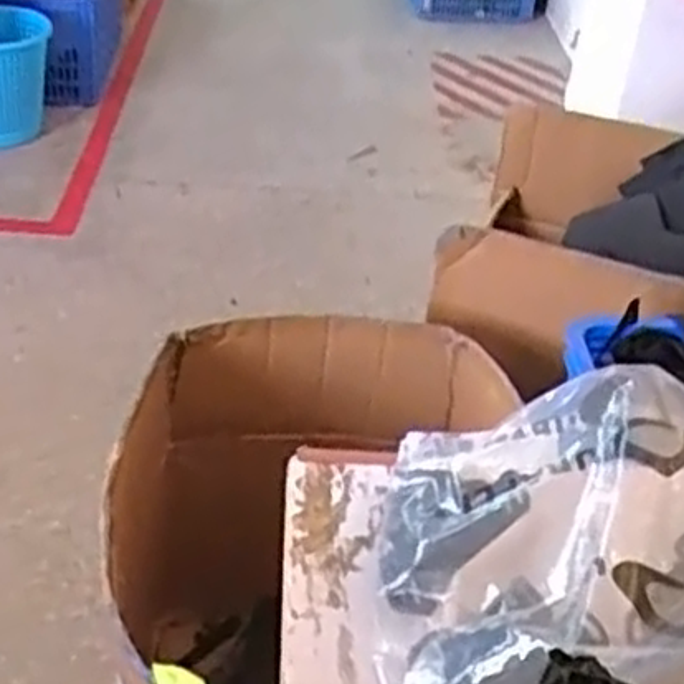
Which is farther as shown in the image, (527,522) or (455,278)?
(455,278)

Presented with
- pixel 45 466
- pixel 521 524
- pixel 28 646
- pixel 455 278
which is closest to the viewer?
pixel 521 524

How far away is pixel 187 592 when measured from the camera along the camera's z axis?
145.1cm

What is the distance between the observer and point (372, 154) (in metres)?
2.560

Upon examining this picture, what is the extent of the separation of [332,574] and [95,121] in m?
2.091

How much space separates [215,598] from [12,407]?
23.92 inches

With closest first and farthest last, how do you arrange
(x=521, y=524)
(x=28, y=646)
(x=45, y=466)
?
1. (x=521, y=524)
2. (x=28, y=646)
3. (x=45, y=466)

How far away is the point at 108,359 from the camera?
1.888m

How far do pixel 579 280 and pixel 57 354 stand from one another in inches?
40.46

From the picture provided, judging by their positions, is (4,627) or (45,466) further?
(45,466)

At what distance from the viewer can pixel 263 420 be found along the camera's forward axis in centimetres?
131.2

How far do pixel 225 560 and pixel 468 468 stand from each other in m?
0.860

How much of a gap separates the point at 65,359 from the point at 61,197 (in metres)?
0.558

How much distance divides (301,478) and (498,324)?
2.061 ft

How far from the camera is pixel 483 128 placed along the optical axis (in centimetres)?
265.7

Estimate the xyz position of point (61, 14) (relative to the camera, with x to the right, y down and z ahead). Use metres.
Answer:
(-0.667, -0.780, 2.463)

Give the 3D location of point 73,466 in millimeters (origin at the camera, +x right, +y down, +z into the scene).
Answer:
(-418, 193, 1666)

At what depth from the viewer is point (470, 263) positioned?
1.246m

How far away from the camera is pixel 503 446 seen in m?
0.629

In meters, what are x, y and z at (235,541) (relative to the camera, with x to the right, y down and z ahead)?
(-0.140, 0.258, 1.421)

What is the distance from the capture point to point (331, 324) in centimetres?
123.2

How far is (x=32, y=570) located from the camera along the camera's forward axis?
1.531 m
